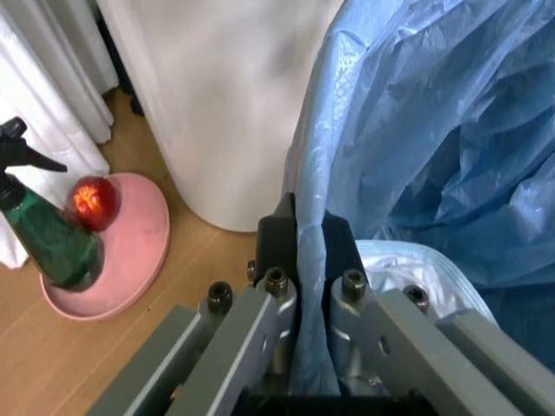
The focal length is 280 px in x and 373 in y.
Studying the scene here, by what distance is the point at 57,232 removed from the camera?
41.9 centimetres

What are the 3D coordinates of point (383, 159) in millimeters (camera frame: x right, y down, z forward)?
(80, -27, 209)

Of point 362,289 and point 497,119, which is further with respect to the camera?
point 497,119

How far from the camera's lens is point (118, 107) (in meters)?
0.673

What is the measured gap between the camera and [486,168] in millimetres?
202

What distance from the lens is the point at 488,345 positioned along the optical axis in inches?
2.64

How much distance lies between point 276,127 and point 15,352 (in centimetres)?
50.0

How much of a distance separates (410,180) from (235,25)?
0.196 m

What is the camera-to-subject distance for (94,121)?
1.926 feet

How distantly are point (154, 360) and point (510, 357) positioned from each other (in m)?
0.084

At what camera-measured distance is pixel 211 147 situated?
1.304 feet

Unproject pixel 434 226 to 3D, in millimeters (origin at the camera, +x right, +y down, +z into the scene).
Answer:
(144, 12, 254)

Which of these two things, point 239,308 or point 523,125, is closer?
point 239,308

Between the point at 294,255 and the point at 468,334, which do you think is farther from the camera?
the point at 294,255

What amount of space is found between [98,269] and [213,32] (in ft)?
1.282

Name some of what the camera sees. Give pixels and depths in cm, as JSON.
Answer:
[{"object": "green spray bottle", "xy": [43, 235], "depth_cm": 40.5}, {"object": "pink plate", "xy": [130, 261], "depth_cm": 50.7}]

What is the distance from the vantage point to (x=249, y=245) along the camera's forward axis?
520 millimetres

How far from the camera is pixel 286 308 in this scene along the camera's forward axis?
3.51 inches
